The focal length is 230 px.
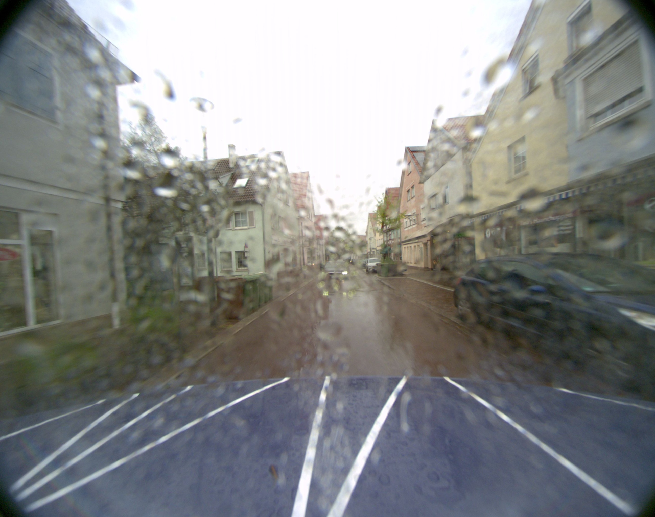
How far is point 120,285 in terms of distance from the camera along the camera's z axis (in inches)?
224

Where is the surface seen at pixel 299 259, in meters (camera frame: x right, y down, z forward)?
(-3.28, -0.21, 25.79)

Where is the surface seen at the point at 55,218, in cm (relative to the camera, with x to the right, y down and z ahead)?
(-539, -84, 454)

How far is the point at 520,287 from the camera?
13.1 feet

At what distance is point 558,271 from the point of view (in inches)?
136

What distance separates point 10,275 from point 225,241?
1375 cm

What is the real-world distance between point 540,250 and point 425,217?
1357 cm

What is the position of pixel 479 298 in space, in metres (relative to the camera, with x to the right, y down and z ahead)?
(2.94, 0.73, 4.49)

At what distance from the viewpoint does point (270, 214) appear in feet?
59.5

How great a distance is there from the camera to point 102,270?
5.30 m

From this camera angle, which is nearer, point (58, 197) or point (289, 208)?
point (58, 197)

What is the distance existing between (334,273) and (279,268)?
21.8 ft

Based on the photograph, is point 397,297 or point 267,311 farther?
point 397,297

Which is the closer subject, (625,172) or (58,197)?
(58,197)

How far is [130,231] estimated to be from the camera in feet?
25.3

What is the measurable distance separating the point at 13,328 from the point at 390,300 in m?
9.91

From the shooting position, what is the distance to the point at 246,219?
58.5 feet

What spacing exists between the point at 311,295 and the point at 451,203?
11099 mm

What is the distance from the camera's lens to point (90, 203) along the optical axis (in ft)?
16.8

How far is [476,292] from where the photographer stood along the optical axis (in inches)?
182

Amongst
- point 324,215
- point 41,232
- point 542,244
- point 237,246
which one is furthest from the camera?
point 324,215

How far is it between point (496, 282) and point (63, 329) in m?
8.42

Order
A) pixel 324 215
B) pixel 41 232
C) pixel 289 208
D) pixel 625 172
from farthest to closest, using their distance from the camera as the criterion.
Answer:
pixel 324 215, pixel 289 208, pixel 625 172, pixel 41 232
